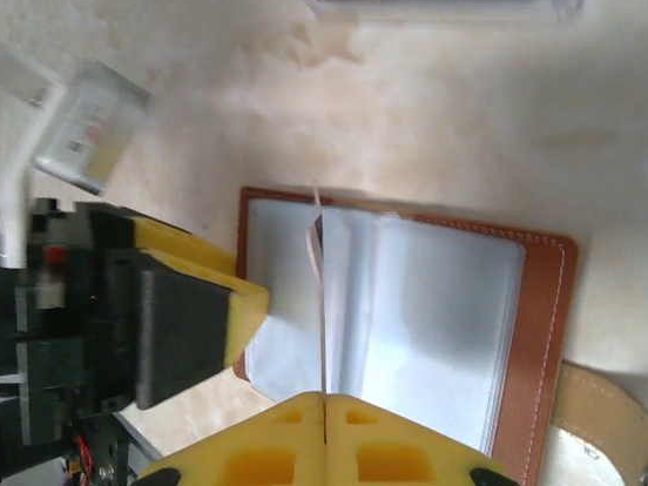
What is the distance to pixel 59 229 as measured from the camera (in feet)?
0.595

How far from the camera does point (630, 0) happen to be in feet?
0.420

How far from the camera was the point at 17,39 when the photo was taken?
460mm

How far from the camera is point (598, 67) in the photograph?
5.29 inches

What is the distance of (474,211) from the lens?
16.3 cm

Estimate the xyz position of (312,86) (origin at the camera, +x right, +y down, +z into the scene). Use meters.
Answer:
(-0.005, -0.071, 0.208)

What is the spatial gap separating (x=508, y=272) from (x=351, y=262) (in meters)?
0.060

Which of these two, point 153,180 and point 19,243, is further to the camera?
point 153,180

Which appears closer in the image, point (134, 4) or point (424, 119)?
point (424, 119)

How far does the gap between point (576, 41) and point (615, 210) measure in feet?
0.171

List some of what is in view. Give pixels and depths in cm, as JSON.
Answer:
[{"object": "open holder", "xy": [535, 321], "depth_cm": 14.6}, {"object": "thin pale credit card", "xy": [323, 309], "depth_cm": 19.6}]

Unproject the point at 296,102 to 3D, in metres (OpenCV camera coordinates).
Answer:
(-0.013, -0.065, 0.215)

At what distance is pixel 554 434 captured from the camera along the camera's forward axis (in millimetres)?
152

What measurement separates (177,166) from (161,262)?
0.408 ft

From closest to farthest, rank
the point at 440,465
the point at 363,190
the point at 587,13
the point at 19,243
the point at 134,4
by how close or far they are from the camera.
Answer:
the point at 440,465 → the point at 587,13 → the point at 19,243 → the point at 363,190 → the point at 134,4

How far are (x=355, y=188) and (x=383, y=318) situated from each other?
56mm

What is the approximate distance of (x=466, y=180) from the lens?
0.538 feet

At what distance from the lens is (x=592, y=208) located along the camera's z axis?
139mm
